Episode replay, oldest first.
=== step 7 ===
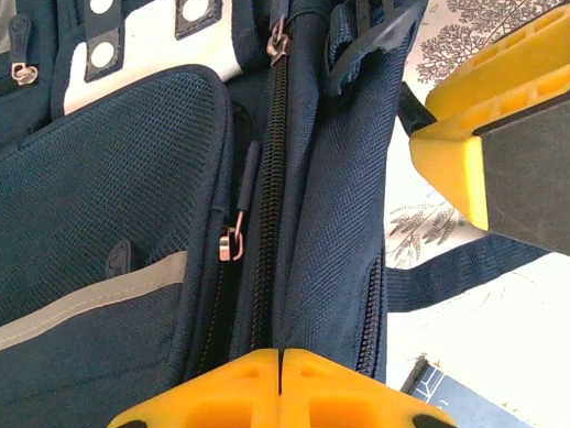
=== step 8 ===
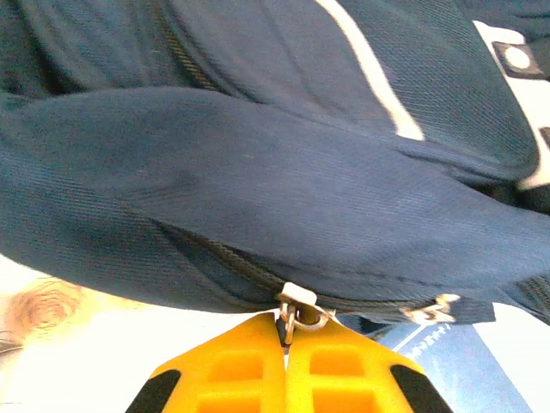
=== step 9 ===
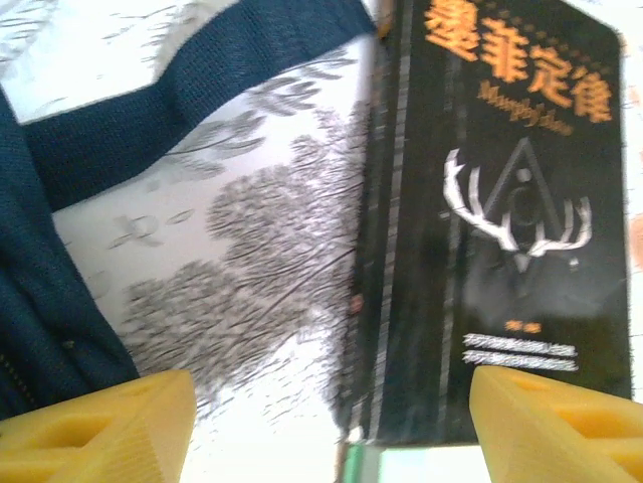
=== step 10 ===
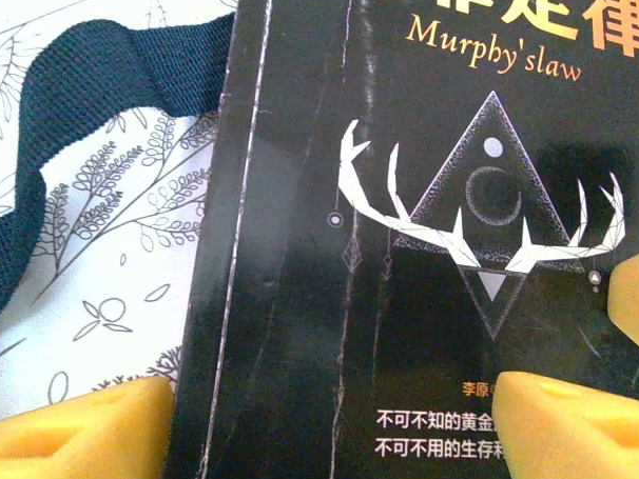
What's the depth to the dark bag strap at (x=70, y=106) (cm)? 9.5 cm
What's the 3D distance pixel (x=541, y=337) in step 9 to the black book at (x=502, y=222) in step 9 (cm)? 5.0 cm
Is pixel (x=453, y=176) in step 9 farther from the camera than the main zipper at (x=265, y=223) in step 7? yep
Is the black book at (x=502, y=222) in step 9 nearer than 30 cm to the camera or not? yep
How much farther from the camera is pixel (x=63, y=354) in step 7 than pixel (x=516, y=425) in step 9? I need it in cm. 9.2 cm
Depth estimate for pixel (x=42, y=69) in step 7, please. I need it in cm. 23.5 cm
